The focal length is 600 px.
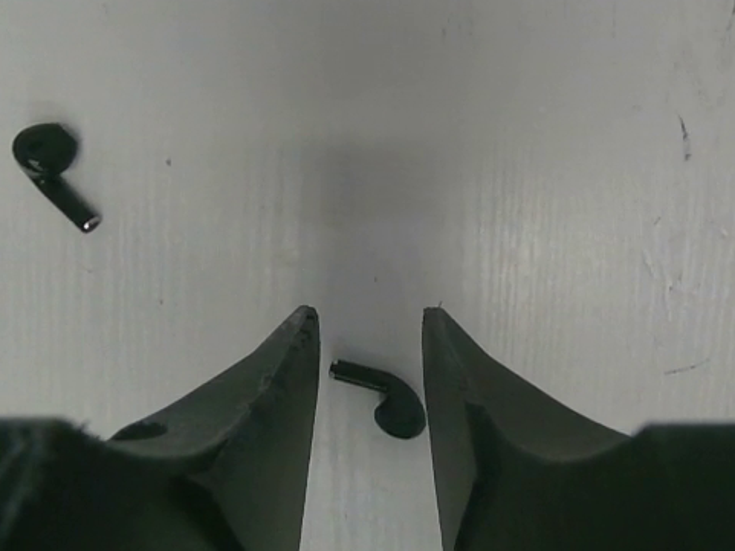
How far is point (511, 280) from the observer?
176mm

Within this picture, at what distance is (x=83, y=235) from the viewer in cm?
18.0

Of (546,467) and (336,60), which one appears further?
(336,60)

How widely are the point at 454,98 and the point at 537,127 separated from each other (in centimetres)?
2.5

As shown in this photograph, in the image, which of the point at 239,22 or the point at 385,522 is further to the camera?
the point at 385,522

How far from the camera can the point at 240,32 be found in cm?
16.7

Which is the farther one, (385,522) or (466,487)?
(385,522)

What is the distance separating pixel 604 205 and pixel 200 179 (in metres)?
0.118

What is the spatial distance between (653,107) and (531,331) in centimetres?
7.4

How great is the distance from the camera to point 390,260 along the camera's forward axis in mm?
177

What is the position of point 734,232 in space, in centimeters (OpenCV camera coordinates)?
(10.7, -1.3, 17.1)

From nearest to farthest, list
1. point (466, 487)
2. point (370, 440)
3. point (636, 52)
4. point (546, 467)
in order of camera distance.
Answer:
point (546, 467)
point (466, 487)
point (636, 52)
point (370, 440)

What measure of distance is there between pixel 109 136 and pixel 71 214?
26 mm

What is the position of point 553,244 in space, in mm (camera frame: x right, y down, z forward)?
(55, -9, 174)

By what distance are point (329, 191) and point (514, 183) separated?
54 mm

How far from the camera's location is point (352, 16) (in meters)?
0.165

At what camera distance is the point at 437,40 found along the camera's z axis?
0.541 feet

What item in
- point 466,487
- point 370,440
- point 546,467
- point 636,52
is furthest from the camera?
point 370,440

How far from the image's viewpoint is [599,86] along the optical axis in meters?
0.165

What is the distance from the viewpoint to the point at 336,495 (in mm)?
191

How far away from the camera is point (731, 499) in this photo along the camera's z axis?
3.2cm

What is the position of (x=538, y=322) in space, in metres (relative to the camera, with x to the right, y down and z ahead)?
(0.051, 0.014, 0.178)

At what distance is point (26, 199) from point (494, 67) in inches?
5.66
